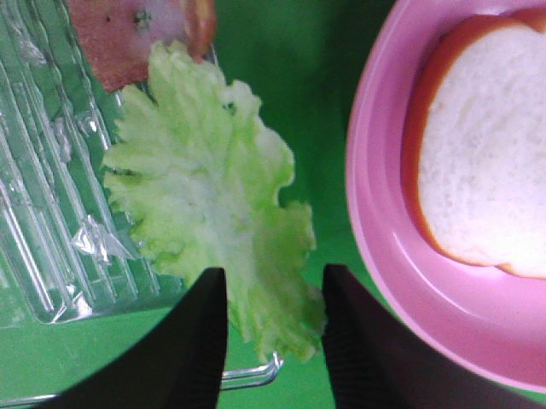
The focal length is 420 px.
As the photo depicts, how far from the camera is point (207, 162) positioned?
5.27 inches

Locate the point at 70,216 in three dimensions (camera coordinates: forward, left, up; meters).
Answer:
(0.191, 0.090, -0.014)

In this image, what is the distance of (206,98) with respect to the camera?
12.8cm

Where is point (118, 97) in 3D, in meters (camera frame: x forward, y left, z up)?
(0.172, 0.062, 0.036)

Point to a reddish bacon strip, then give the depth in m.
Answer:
(129,35), 0.162 m

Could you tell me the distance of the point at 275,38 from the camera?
0.535 feet

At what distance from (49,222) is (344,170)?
134 mm

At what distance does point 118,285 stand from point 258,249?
107 millimetres

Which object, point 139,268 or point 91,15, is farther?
point 139,268

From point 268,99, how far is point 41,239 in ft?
0.403

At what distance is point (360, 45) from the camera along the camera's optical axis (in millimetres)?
163

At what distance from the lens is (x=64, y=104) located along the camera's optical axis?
17.5 cm

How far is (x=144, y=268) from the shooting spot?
0.653ft

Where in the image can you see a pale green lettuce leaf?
(204, 197)

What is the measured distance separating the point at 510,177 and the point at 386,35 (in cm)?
7.0

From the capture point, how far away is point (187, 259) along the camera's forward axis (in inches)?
6.91

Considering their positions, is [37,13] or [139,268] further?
[139,268]

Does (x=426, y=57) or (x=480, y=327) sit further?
(x=480, y=327)

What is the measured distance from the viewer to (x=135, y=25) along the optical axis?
161 mm
